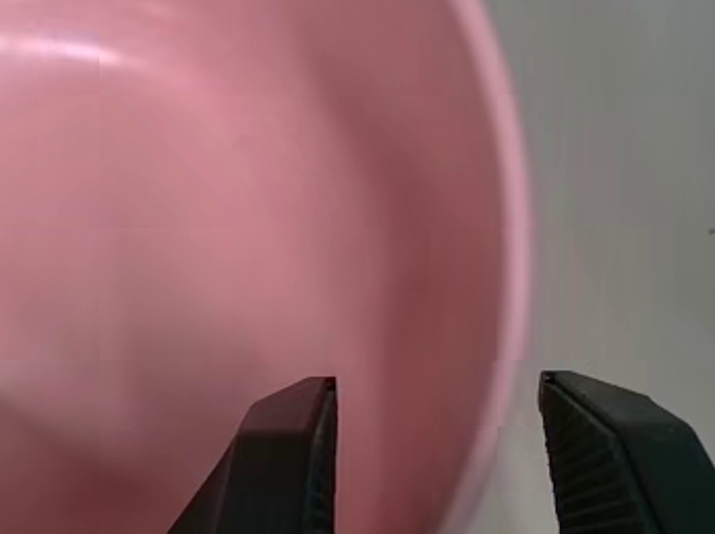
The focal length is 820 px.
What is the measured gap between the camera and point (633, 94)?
13.7 centimetres

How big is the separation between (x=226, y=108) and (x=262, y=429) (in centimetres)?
7.2

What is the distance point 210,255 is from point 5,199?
1.45 inches

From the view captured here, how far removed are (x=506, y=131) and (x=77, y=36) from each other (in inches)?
2.98

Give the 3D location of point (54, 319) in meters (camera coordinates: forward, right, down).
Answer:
(0.135, -0.050, 0.009)

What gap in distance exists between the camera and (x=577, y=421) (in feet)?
0.279

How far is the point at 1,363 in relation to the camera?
0.439 feet

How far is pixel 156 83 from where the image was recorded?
0.458 feet

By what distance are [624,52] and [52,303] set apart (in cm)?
10.4

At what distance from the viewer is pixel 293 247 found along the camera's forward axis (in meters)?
0.131

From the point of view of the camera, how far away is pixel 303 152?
0.131 metres

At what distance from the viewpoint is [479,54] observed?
0.110 metres

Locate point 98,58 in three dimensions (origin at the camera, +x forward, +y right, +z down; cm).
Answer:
(14.1, -4.4, -3.5)

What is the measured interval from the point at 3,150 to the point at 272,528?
0.101 meters

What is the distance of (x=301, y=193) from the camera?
132 mm

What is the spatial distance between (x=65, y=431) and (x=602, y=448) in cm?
8.9

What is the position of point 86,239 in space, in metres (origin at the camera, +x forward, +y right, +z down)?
(0.139, -0.046, -0.005)

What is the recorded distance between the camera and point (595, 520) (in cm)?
7.8
